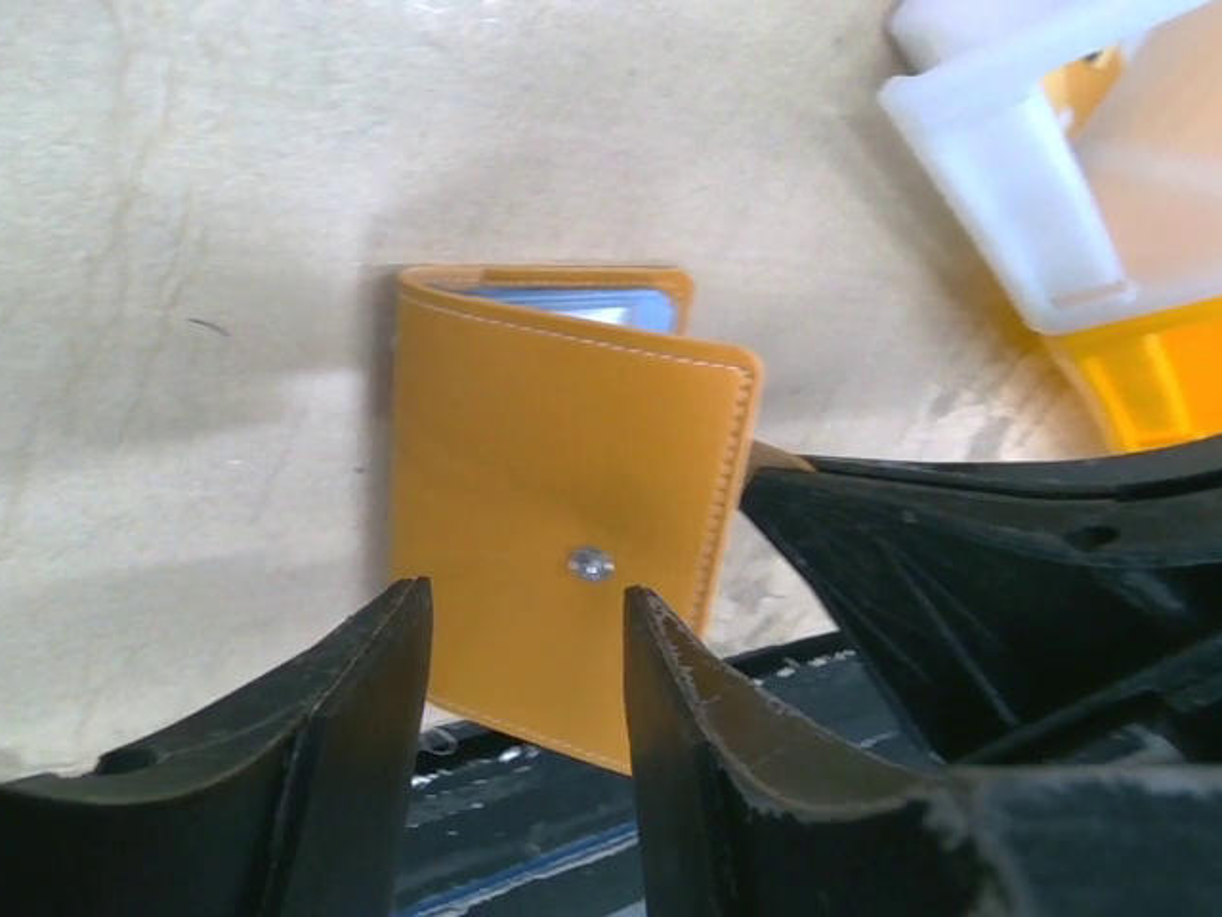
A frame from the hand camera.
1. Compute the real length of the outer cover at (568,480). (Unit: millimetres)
111
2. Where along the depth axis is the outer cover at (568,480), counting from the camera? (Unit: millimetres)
162
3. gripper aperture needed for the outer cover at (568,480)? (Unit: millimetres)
72
